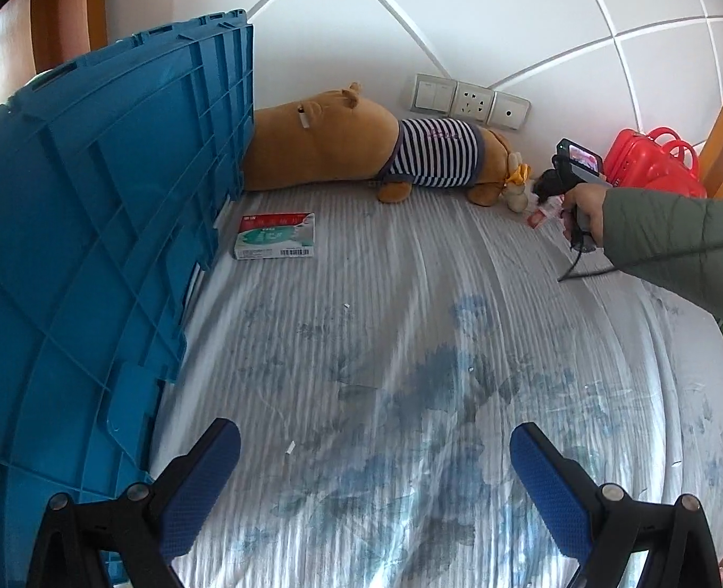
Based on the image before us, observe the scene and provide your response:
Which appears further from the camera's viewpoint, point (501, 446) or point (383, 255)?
point (383, 255)

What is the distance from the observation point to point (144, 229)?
17.7cm

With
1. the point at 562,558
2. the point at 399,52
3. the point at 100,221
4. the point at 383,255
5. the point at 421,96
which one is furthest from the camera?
the point at 421,96

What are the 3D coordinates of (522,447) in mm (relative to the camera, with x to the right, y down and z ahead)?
(57, 52, 95)

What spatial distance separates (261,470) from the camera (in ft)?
0.840

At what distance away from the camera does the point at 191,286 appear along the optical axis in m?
0.366

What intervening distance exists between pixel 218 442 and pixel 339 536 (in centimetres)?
21.0

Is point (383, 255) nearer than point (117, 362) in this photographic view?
No

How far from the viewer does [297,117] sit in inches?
17.01

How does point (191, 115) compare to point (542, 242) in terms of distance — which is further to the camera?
point (542, 242)

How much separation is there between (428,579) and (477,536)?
0.206ft

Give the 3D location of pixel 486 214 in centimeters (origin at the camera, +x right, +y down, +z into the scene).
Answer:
(21.8, -14.4, 53.6)

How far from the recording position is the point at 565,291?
0.438 m

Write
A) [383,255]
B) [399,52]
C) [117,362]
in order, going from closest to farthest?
[117,362]
[383,255]
[399,52]

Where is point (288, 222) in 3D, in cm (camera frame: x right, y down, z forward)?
(-10.1, -10.0, 44.0)

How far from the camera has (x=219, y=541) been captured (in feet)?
0.678

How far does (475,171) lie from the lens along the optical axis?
50.7 centimetres

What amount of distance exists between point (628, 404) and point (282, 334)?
467 millimetres

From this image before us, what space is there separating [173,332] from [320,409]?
0.515 feet

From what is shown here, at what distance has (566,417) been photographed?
0.307 meters

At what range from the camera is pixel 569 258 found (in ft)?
1.619

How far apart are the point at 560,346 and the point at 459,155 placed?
33.4 centimetres

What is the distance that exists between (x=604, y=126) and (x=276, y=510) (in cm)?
96.8
